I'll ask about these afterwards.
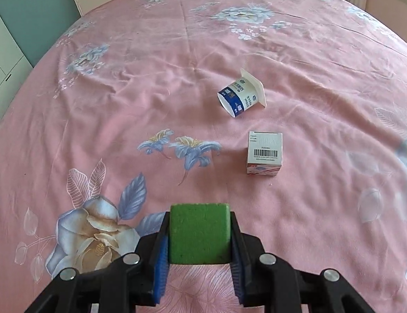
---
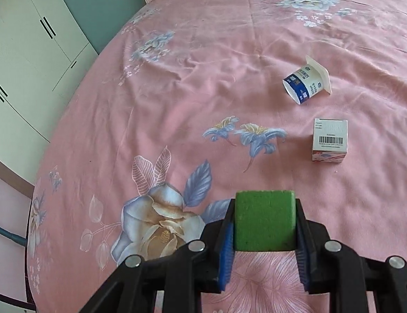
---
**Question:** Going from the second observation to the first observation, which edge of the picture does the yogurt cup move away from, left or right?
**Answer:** right

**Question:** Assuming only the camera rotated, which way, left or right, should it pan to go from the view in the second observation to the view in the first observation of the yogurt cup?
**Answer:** right

